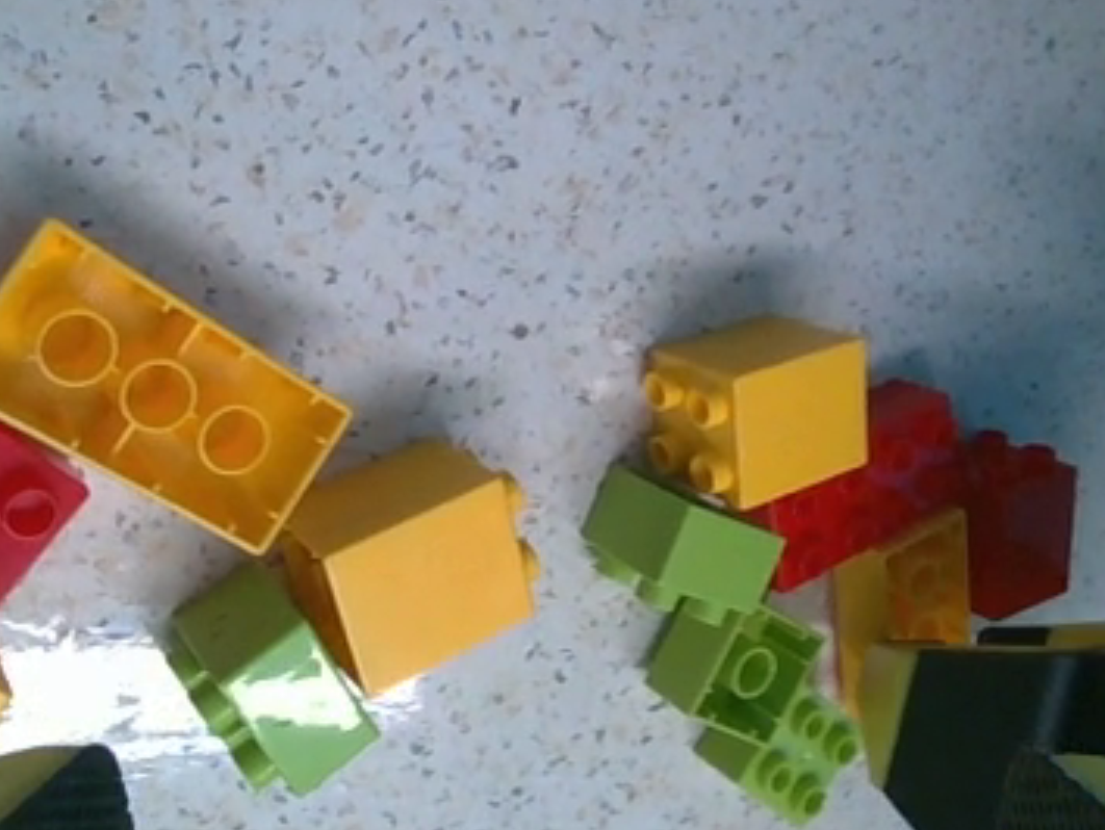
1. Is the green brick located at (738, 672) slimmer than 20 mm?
No
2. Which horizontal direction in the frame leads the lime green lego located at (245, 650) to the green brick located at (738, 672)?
Right
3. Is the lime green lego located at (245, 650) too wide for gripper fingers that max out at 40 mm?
No
